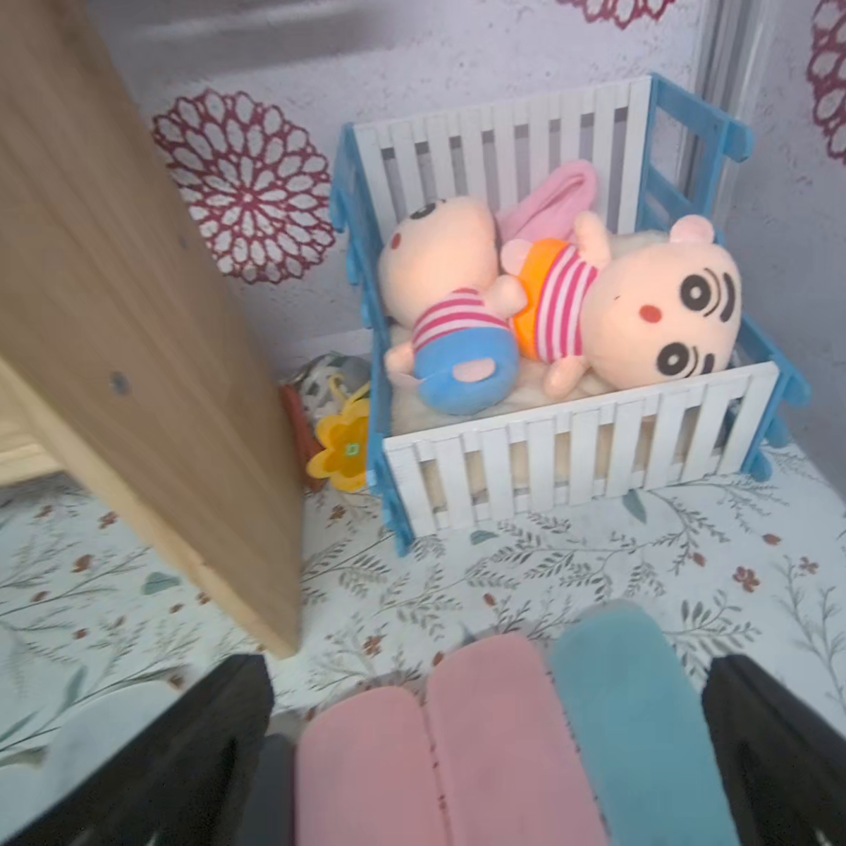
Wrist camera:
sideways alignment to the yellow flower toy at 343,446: Left 123 mm
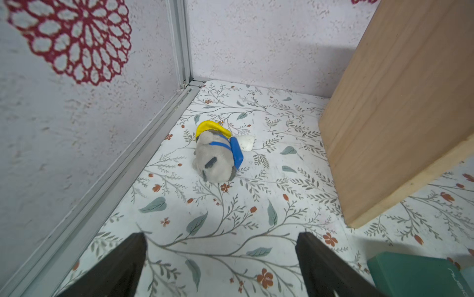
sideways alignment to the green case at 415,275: Right 185 mm
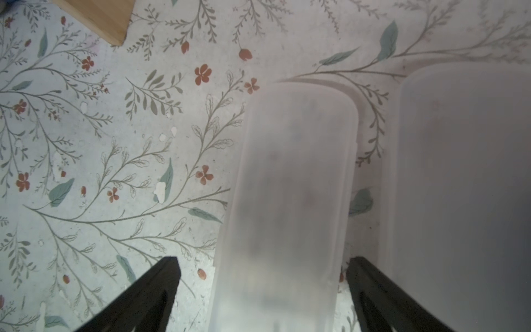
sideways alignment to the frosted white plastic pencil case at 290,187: Right 19 mm
